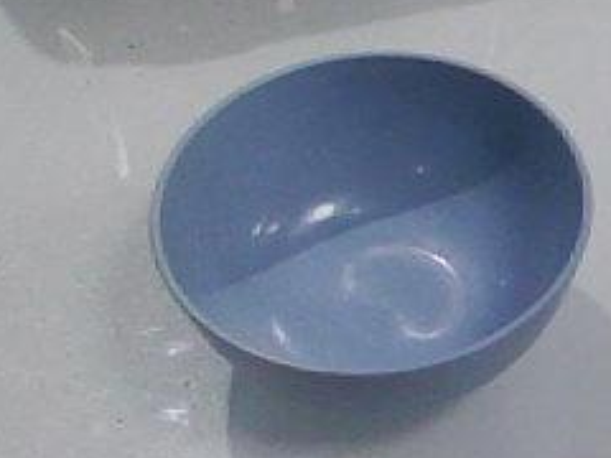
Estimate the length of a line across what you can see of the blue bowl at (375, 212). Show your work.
Real size ≈ 13.3 cm
Edge pixels: (154, 207), (586, 226)
Apparent size = √((586 - 154)² + (226 - 207)²) = 432 px
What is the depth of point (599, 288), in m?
0.432
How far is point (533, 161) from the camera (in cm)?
41.4
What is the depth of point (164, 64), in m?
0.505
